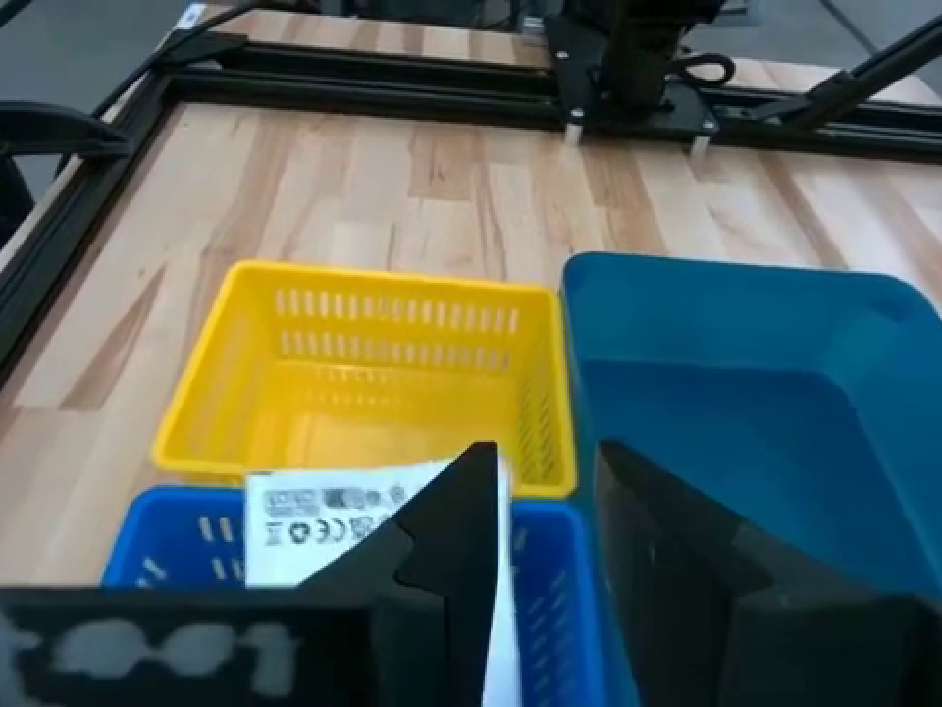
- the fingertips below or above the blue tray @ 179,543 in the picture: Above
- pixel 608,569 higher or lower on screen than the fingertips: Lower
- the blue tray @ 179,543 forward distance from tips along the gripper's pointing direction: 91 millimetres
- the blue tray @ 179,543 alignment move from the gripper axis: Left by 122 millimetres and down by 82 millimetres
